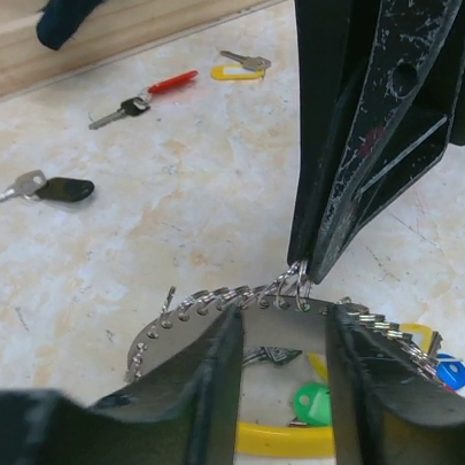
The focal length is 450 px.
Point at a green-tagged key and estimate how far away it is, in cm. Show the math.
Location: (314, 412)
Edge pixels: (312, 382), (312, 425)
Span in pixels = 425 - 382 = 43 px
True span ~ 2.1 cm
Depth = focal length * true span / span in pixels = 450 * 2.1 / 43 = 22.0 cm
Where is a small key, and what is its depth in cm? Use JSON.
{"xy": [25, 186], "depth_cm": 32.4}
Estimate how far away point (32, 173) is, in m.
0.33
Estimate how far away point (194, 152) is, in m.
0.35
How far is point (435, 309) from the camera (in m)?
0.27
